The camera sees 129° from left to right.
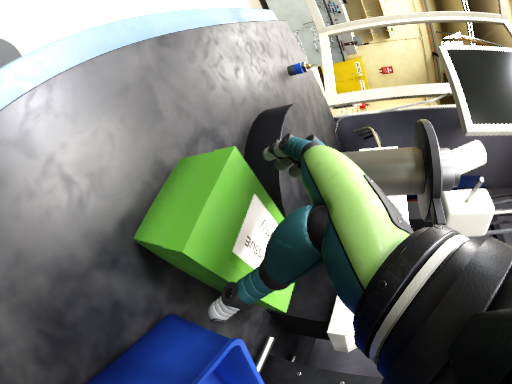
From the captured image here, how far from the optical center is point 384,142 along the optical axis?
0.88 m

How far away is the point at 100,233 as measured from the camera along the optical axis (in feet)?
0.51

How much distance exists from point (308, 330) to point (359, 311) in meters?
0.39

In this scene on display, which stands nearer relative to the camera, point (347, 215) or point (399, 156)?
point (347, 215)

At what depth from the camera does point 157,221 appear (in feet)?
0.59

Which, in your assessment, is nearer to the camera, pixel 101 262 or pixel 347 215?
pixel 347 215

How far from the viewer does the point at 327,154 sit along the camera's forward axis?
11.9 centimetres

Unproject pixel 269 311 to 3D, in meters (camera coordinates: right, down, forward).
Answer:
(0.024, 0.216, 0.372)

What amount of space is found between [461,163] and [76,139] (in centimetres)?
65.9

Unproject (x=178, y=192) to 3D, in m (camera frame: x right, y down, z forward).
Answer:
(-0.068, 0.000, 0.191)

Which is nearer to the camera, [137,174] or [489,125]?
[137,174]

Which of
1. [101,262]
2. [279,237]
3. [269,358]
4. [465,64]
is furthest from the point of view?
[465,64]

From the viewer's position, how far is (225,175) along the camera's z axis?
0.18 metres

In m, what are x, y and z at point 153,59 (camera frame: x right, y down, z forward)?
(-0.109, -0.141, 0.198)

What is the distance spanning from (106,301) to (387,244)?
0.682 feet

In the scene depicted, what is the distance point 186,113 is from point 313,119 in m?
0.29

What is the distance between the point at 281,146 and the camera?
0.18m

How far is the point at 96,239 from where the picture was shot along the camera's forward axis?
0.15 m

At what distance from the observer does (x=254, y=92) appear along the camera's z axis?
36.8 cm

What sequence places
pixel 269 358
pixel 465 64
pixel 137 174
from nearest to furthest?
pixel 137 174, pixel 269 358, pixel 465 64

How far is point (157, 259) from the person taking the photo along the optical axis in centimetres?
20.3

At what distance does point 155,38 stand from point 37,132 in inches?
6.36

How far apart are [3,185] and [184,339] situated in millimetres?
191
